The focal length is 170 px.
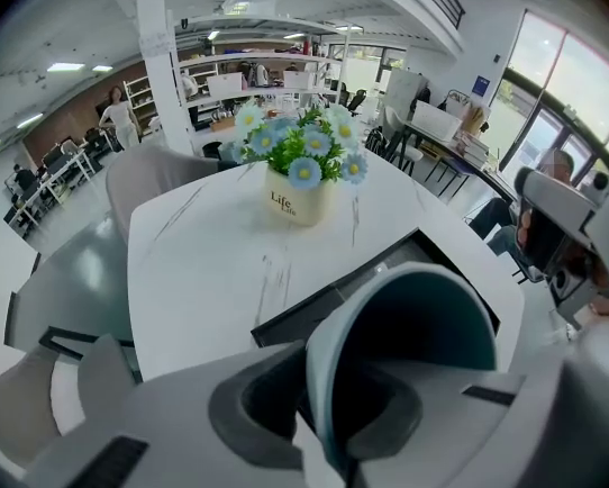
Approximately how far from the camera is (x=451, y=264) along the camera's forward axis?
231 millimetres

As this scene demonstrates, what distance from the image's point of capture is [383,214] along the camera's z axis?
1.092ft

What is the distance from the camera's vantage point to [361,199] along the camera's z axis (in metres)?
0.35

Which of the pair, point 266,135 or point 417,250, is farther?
point 417,250

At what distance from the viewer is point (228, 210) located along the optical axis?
0.990 feet

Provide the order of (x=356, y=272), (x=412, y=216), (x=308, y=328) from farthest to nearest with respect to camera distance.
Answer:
(x=412, y=216) > (x=356, y=272) > (x=308, y=328)

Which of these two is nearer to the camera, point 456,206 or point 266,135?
point 266,135

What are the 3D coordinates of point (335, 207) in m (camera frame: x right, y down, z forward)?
(0.061, -0.073, 0.330)

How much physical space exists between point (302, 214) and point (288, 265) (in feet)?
0.28

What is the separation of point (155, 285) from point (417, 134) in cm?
170.2

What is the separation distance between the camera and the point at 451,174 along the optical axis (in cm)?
238.7

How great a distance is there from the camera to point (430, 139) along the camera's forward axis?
1.00 meters

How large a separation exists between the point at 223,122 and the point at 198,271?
2.24 metres

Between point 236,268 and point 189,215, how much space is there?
164 mm

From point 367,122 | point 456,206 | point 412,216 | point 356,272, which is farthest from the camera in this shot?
point 367,122

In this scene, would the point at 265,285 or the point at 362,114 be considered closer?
the point at 265,285

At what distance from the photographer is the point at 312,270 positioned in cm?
23.9

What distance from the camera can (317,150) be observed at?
17.9cm

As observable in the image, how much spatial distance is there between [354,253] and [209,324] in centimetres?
23.2

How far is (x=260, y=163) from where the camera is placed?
1.361 ft

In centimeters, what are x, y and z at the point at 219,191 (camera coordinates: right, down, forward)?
(-18.1, -11.4, 33.6)

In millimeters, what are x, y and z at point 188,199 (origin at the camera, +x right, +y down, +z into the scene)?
(-247, -98, 317)

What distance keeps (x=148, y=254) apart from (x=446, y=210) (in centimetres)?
67.1
